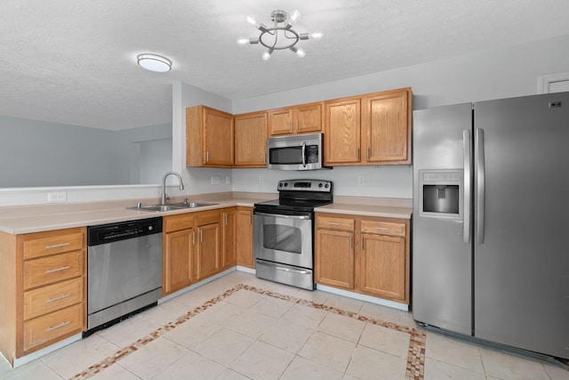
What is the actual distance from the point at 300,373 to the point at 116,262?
1688 mm

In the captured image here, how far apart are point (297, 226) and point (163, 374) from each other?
68.8 inches

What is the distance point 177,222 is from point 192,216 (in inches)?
7.6

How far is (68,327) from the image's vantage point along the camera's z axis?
195 centimetres

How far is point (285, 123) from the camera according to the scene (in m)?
3.40

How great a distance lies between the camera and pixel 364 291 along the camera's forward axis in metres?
2.65

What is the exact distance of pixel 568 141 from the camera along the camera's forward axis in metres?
1.69

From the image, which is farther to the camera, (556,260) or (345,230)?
(345,230)

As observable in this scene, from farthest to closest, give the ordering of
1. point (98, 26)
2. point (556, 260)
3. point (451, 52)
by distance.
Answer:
1. point (451, 52)
2. point (98, 26)
3. point (556, 260)

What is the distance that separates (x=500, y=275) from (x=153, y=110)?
563cm

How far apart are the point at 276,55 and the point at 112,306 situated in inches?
107

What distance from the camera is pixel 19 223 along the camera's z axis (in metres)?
1.88

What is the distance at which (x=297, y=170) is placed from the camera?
3373 mm

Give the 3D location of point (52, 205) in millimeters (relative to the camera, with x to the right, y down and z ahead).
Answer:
(-2066, 134, 2361)

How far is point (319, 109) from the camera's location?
10.3 ft

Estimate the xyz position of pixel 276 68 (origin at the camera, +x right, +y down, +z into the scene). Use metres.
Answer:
(-0.09, -1.37, 2.98)

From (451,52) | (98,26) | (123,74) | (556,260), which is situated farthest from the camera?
(123,74)

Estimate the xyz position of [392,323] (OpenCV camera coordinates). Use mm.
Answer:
(930, 1148, 2287)

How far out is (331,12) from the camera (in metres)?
1.98

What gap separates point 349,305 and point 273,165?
73.4 inches

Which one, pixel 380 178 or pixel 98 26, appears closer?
pixel 98 26

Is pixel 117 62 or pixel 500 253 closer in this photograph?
pixel 500 253

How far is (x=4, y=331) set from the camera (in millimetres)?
1808
